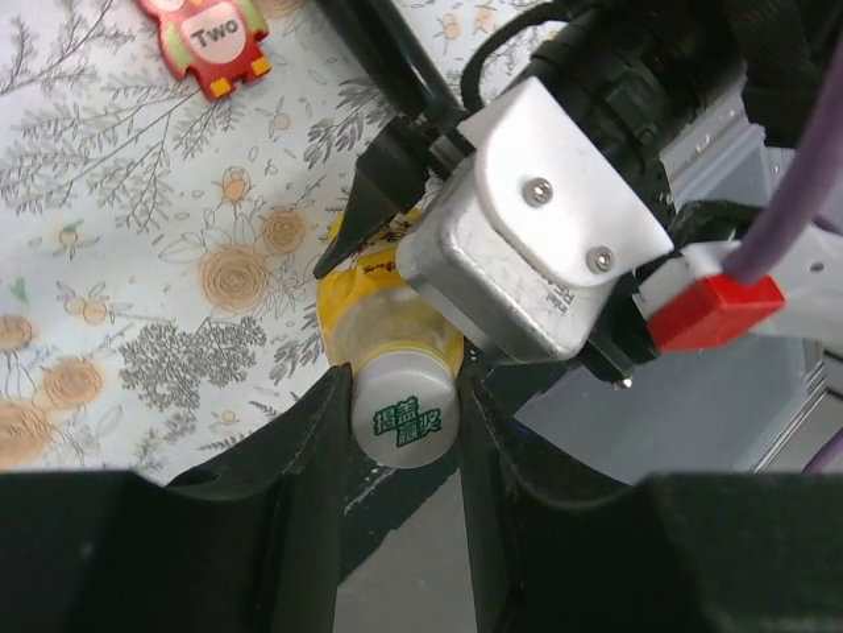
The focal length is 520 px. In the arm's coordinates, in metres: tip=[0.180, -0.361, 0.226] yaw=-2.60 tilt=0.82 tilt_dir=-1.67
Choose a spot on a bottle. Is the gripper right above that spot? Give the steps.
Bottle: at (402, 348)
Where the gripper would land: (406, 383)
Offset right in the picture ≈ -0.003 m
Offset up in the picture ≈ 0.012 m
Picture right, in the arm's axes = (cos(yaw), sin(yaw)) = (cos(-2.60), sin(-2.60)) = (-0.857, -0.516)
Picture up, in the arm's axes = (-sin(yaw), cos(yaw)) = (0.516, -0.857)
Move = offset right · picture right + offset up · picture up = -0.003 · (-0.857, -0.516) + 0.012 · (0.516, -0.857) = (0.009, -0.009) m
Target = tip + move = (0.180, -0.361) + (0.009, -0.009) = (0.189, -0.370) m
Length of the move = √(0.009² + (-0.009)²) = 0.013 m
Lined up (within 0.02 m)? 0.013 < 0.02, so yes
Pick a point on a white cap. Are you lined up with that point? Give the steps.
White cap: at (405, 405)
Where the gripper would land: (406, 383)
Offset right in the picture ≈ -0.008 m
Offset up in the picture ≈ 0.000 m
Picture right, in the arm's axes = (cos(yaw), sin(yaw)) = (cos(-2.60), sin(-2.60)) = (-0.857, -0.516)
Picture up, in the arm's axes = (-sin(yaw), cos(yaw)) = (0.516, -0.857)
Move = offset right · picture right + offset up · picture up = -0.008 · (-0.857, -0.516) + 0.000 · (0.516, -0.857) = (0.007, 0.004) m
Target = tip + move = (0.180, -0.361) + (0.007, 0.004) = (0.187, -0.357) m
Length of the move = √(0.007² + 0.004²) = 0.008 m
Lined up (within 0.02 m)? 0.008 < 0.02, so yes
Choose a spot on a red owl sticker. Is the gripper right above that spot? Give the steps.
Red owl sticker: at (208, 38)
Where the gripper would land: (406, 383)
Offset right in the picture ≈ -0.008 m
Offset up in the picture ≈ 0.128 m
Picture right, in the arm's axes = (cos(yaw), sin(yaw)) = (cos(-2.60), sin(-2.60)) = (-0.857, -0.516)
Picture up, in the arm's axes = (-sin(yaw), cos(yaw)) = (0.516, -0.857)
Move = offset right · picture right + offset up · picture up = -0.008 · (-0.857, -0.516) + 0.128 · (0.516, -0.857) = (0.073, -0.106) m
Target = tip + move = (0.180, -0.361) + (0.073, -0.106) = (0.253, -0.467) m
Length of the move = √(0.073² + (-0.106)²) = 0.129 m
Lined up (within 0.02 m)? 0.129 ≥ 0.02, so no
